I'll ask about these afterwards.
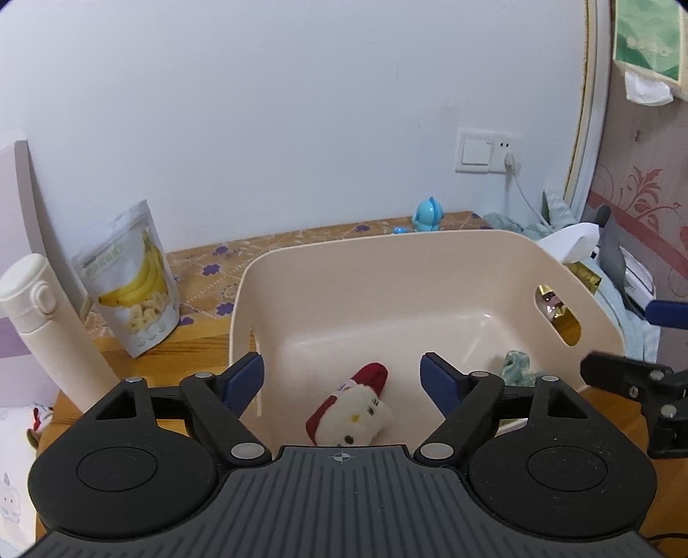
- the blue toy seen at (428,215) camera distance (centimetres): 50.6
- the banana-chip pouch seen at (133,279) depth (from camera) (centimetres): 30.7
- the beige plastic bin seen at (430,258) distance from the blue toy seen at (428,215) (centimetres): 20.6
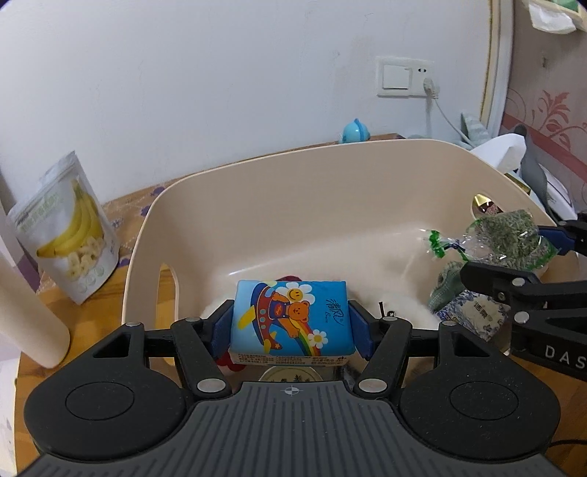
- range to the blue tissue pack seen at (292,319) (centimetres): 13.2
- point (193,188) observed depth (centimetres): 21.7
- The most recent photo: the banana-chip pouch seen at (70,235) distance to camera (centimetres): 24.0
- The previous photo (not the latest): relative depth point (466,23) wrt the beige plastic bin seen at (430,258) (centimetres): 7.5
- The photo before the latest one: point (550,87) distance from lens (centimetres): 50.4
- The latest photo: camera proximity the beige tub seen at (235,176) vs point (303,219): beige tub seen at (235,176)
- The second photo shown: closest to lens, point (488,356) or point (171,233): point (488,356)
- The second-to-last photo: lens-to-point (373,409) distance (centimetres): 24.0
